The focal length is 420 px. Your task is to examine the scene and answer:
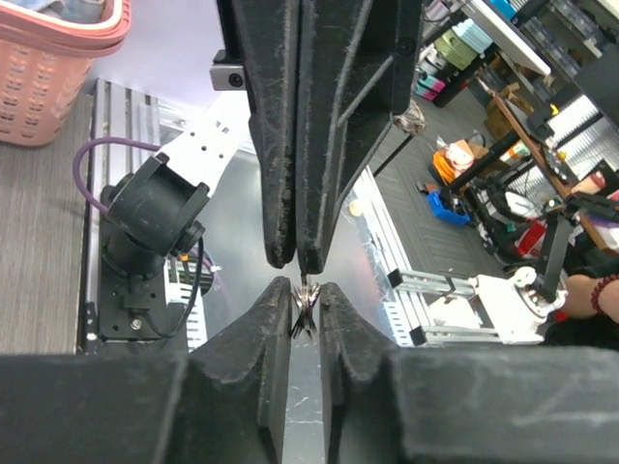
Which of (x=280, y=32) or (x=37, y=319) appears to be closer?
(x=280, y=32)

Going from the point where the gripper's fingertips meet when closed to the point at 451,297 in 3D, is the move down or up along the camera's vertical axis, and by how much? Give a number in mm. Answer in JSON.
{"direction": "down", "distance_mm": 113}

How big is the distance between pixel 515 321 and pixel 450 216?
2.424 m

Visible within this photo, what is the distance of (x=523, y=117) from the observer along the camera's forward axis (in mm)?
2775

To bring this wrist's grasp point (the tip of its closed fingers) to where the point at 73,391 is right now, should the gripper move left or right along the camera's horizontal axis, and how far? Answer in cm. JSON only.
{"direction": "left", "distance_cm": 1.6}

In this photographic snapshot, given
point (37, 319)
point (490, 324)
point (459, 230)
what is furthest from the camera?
point (459, 230)

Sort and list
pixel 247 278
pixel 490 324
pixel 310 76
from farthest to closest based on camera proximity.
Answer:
pixel 490 324 > pixel 247 278 > pixel 310 76

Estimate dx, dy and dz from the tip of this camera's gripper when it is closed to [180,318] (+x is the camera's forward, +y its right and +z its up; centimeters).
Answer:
(32.4, -14.4, -7.9)

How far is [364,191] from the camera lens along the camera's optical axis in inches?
35.78

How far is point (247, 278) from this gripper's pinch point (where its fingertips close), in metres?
0.435

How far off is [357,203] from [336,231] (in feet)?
0.418

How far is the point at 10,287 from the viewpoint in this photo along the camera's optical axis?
39.1 centimetres

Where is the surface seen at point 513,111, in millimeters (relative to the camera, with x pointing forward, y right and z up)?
(2719, 1330, 787)

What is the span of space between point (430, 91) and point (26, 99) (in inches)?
172.37

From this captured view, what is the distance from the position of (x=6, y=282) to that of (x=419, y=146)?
364.7cm

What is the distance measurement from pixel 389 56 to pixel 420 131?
184.0 cm

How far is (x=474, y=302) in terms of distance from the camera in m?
0.862

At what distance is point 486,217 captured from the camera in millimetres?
3453

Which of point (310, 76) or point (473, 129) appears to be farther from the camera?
point (473, 129)

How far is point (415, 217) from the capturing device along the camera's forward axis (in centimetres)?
286.8

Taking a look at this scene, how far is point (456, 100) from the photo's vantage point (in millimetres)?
5007

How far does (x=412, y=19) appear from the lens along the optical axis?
0.132m

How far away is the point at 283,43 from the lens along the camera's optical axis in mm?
100

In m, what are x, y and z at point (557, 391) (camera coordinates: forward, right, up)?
(0.032, 0.019, -0.012)

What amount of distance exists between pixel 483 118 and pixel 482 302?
4.942m

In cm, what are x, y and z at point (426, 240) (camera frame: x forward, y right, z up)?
(277.1, 77.3, -5.4)
